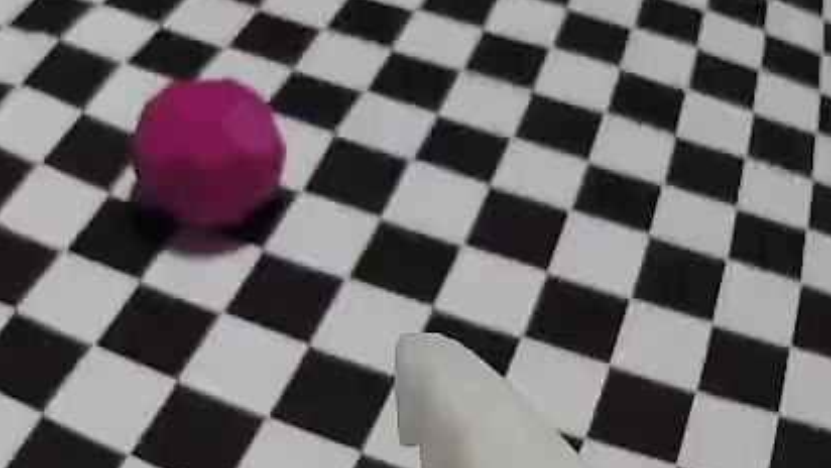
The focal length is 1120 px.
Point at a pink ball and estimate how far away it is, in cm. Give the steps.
Position in the image: (206, 146)
Edge pixels: (134, 154), (283, 154)
Size in pixels = 283 - 134 = 149 px
Actual size ≈ 3.2 cm
Depth = focal length · actual size / size in pixels = 1120 · 3.2 / 149 = 24.1 cm
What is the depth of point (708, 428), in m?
0.21
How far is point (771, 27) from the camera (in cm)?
31.1
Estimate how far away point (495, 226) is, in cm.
25.0
